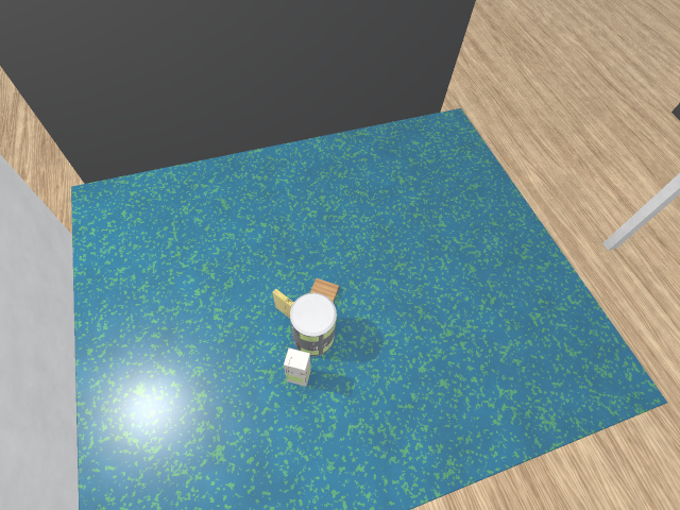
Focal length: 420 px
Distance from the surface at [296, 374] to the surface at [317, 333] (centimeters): 7.5
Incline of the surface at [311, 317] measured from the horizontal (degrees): 0
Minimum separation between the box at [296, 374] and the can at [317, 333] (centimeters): 2.4
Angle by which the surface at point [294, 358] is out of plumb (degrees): 90
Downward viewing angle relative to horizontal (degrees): 59
